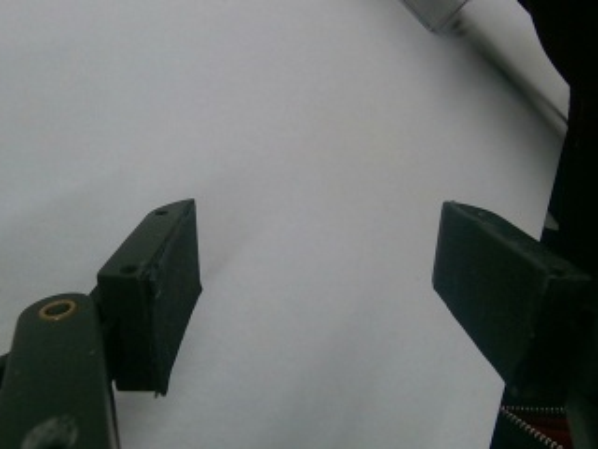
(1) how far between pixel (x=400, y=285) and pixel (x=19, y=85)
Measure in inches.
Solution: 7.3 inches
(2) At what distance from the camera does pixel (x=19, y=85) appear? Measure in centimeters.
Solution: 14.6 centimeters
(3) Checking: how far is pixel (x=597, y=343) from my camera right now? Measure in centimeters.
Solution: 6.8 centimeters
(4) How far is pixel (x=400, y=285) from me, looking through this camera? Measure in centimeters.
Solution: 20.4 centimeters
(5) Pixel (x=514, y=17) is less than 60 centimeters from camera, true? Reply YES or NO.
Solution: YES
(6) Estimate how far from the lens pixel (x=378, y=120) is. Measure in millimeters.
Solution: 252 millimeters
